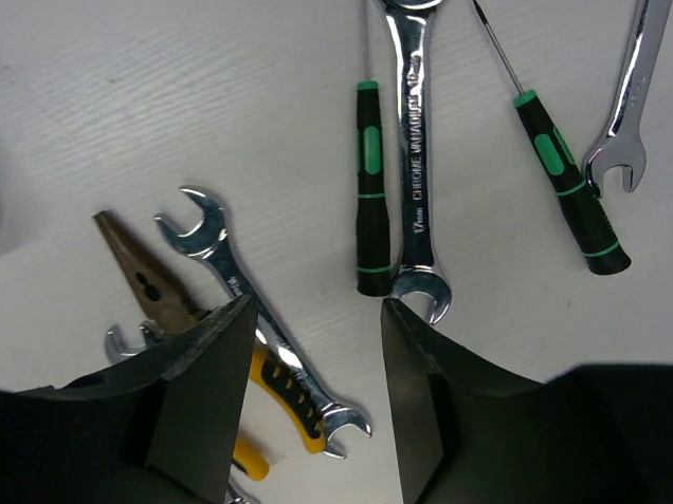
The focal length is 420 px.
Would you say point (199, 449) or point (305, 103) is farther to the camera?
point (305, 103)

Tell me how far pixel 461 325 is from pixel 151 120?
0.183m

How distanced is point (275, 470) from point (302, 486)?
20 mm

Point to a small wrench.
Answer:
(262, 316)

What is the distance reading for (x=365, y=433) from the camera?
236 mm

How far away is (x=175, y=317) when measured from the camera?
201 mm

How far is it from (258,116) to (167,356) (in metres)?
0.130

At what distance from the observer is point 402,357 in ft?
0.349

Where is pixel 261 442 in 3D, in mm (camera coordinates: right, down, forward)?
(-43, 110, 235)

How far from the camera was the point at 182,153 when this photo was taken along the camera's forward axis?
0.190m

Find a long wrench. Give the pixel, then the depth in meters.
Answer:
(414, 157), 0.193 meters

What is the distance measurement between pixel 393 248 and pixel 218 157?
94mm

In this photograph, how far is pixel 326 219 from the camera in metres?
0.202

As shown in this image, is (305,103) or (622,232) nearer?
(305,103)

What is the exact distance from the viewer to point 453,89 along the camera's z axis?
188 mm

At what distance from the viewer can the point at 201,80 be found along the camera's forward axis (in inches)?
7.18

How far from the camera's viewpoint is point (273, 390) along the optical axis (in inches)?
8.17

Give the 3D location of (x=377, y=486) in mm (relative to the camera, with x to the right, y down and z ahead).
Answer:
(25, 143, 247)

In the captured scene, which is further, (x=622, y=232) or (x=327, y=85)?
(x=622, y=232)
